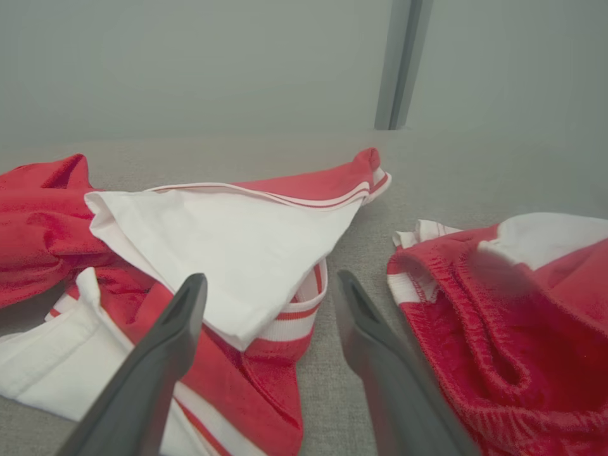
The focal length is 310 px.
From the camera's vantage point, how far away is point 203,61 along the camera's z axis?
22.08 inches

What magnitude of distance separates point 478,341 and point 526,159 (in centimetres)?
31.2

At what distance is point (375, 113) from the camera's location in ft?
2.145

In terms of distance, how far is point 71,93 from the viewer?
57.7cm

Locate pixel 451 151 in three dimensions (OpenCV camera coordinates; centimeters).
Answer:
(16.8, -8.8, 38.1)

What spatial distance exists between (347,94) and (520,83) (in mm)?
326

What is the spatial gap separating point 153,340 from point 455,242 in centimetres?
16.7

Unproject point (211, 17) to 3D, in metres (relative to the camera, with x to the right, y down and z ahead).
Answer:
(-0.158, -0.362, 0.515)

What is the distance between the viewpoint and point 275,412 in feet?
0.430

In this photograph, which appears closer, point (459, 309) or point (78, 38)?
point (459, 309)

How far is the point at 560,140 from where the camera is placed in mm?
719

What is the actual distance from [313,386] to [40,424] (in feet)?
0.434

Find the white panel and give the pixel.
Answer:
(234, 247)

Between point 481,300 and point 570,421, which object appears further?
point 481,300

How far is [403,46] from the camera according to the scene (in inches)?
22.65

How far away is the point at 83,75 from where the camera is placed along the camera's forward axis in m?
0.557

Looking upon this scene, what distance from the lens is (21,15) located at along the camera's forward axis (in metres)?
0.478

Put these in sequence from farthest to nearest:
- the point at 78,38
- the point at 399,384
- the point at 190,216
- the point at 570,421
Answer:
the point at 78,38, the point at 190,216, the point at 570,421, the point at 399,384
